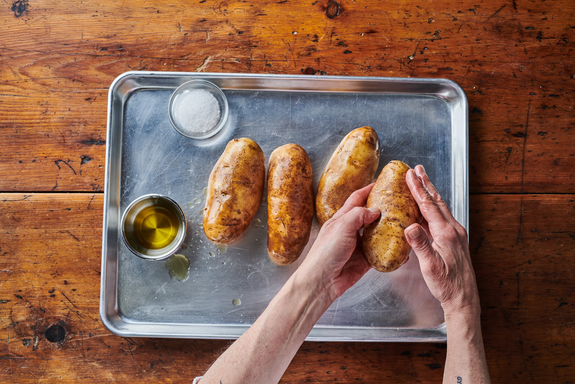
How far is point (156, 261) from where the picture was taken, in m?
0.57 m
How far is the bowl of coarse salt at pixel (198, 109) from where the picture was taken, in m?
0.56 m
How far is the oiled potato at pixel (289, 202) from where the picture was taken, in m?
0.51 m
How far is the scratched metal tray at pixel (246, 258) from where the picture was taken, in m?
0.57 m
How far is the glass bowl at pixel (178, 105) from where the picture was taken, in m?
0.56 m
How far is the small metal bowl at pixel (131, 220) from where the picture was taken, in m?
0.55 m
